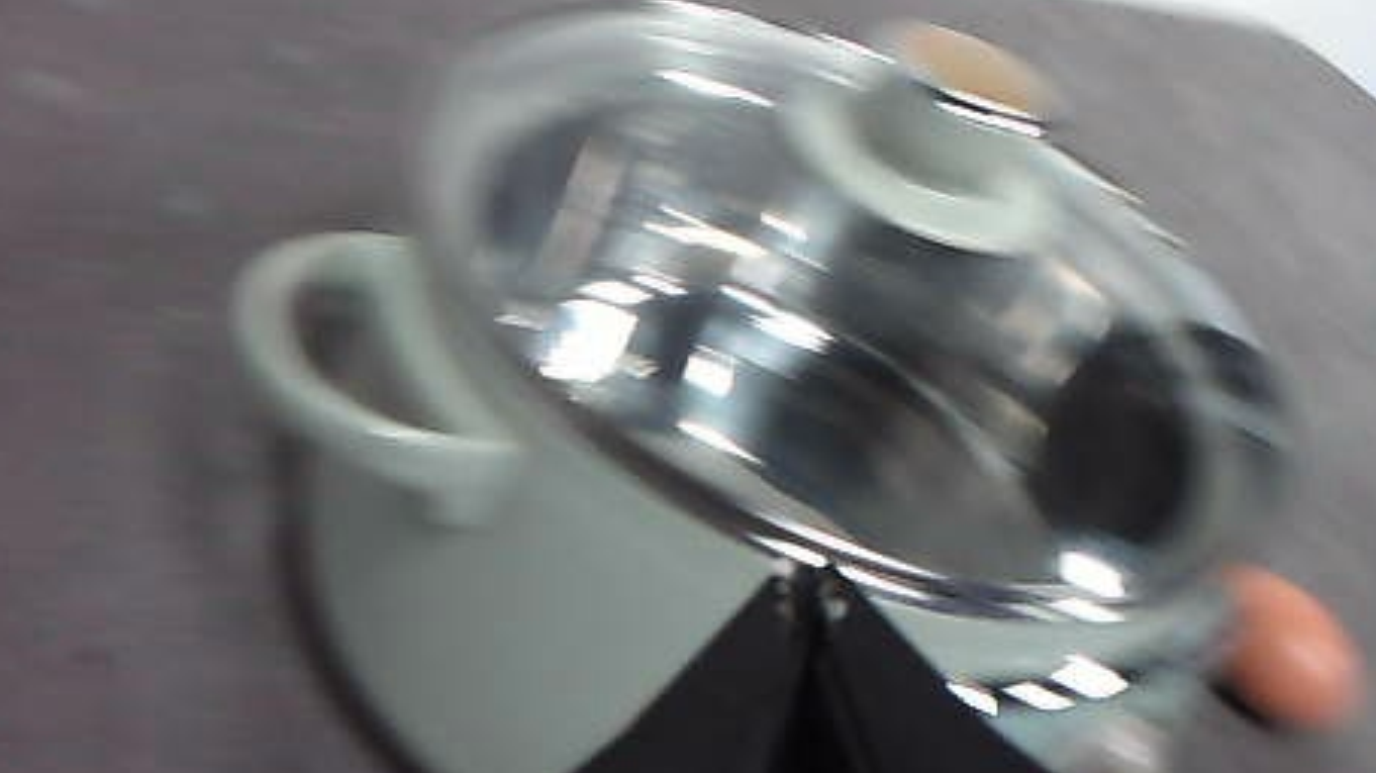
> Which way should the lid slide to get farther from the centre of the photo, right or left?
A. right
B. left
A.
> Would light from a torch held at the brown egg @ <1292, 665> have to travel left or right across the picture to reach the lid?
A. right
B. left
B.
> Which side of centre would the brown egg @ <1292, 665> appear on in a copy of this photo wrongly mirrored left-to-right once, right or left?
A. left
B. right
A.
